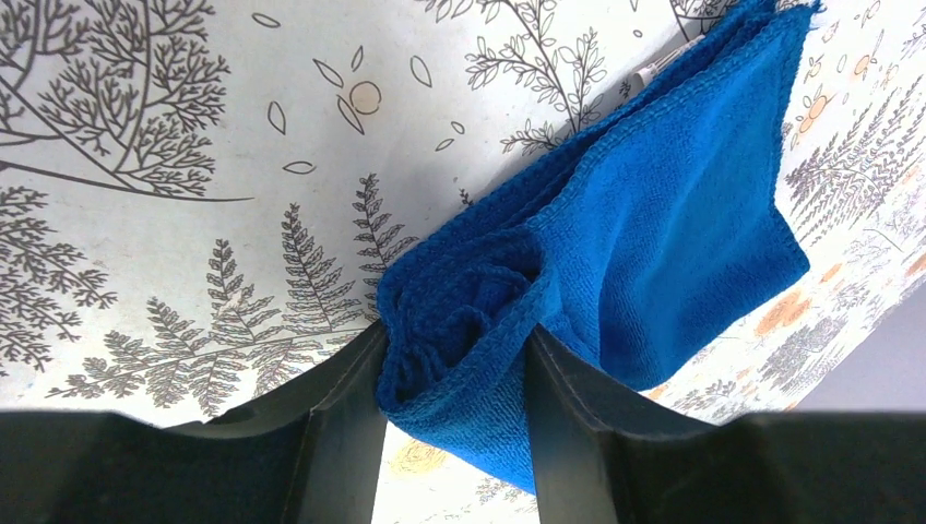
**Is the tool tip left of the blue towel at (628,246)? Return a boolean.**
True

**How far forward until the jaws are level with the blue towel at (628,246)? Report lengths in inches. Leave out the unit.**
1.2

